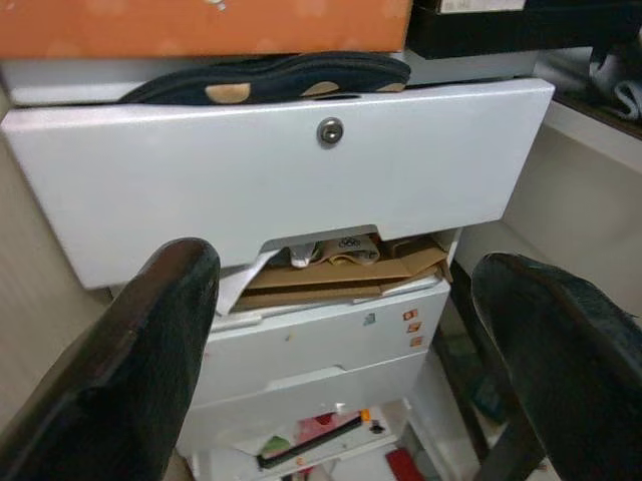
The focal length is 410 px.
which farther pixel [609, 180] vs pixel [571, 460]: pixel [609, 180]
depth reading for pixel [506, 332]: 8.8 centimetres
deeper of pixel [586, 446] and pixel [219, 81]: pixel [219, 81]
